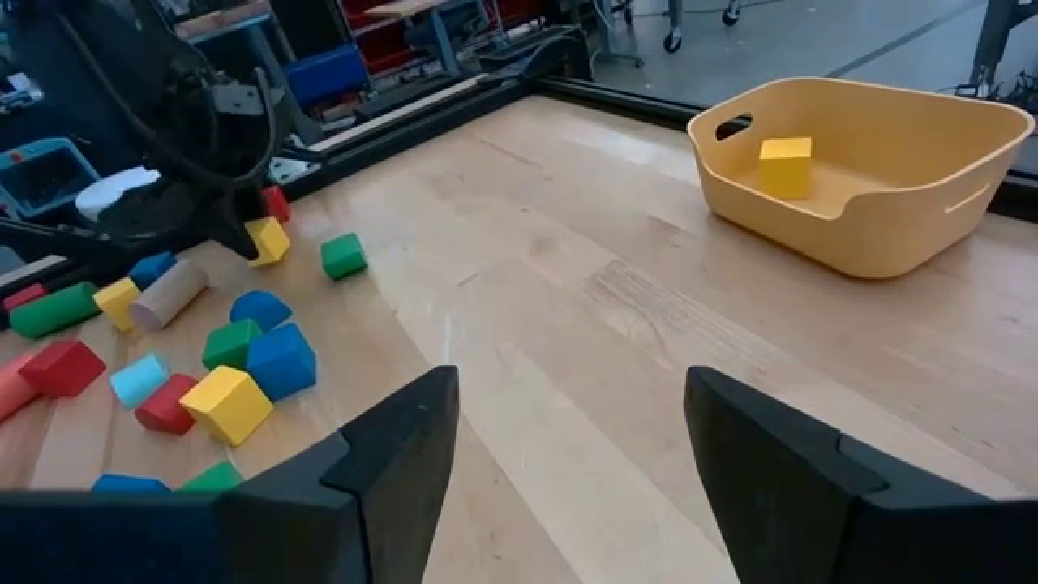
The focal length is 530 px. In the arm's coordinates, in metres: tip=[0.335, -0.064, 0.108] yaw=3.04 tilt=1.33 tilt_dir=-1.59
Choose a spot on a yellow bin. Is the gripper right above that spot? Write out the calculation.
Yellow bin: at (917, 148)
Where the gripper would land: below the image
Gap right in the image ≈ 0.196 m
Gap up in the image ≈ 0.215 m
Image right, in the arm's axes = (cos(yaw), sin(yaw)) = (cos(3.04), sin(3.04)) = (-0.995, 0.101)
Image up, in the arm's axes = (-sin(yaw), cos(yaw)) = (-0.101, -0.995)
Move = gap right · image right + gap up · image up = 0.196 · (-0.995, 0.101) + 0.215 · (-0.101, -0.995) = (-0.217, -0.194) m
Goal = tip + move = (0.335, -0.064) + (-0.217, -0.194) = (0.118, -0.258) m
Length of the move = √((-0.217)² + (-0.194)²) = 0.291 m
Lined up (within 0.02 m)? 0.291 ≥ 0.02, so no
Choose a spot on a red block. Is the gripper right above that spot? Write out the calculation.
Red block: at (62, 370)
Where the gripper would land: below the image
Gap right in the image ≈ -0.375 m
Gap up in the image ≈ 0.192 m
Image right, in the arm's axes = (cos(yaw), sin(yaw)) = (cos(3.04), sin(3.04)) = (-0.995, 0.101)
Image up, in the arm's axes = (-sin(yaw), cos(yaw)) = (-0.101, -0.995)
Move = gap right · image right + gap up · image up = -0.375 · (-0.995, 0.101) + 0.192 · (-0.101, -0.995) = (0.354, -0.229) m
Goal = tip + move = (0.335, -0.064) + (0.354, -0.229) = (0.689, -0.293) m
Length of the move = √(0.354² + (-0.229)²) = 0.422 m
Lined up (within 0.02 m)? 0.422 ≥ 0.02, so no
